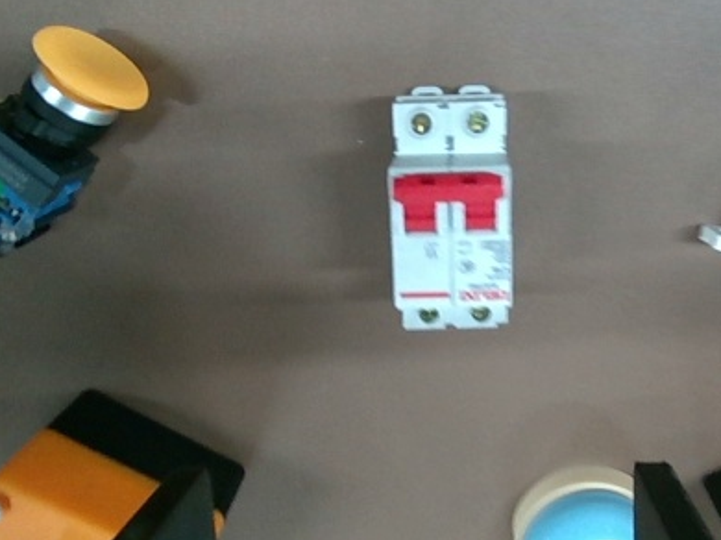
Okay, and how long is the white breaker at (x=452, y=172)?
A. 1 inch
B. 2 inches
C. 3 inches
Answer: C
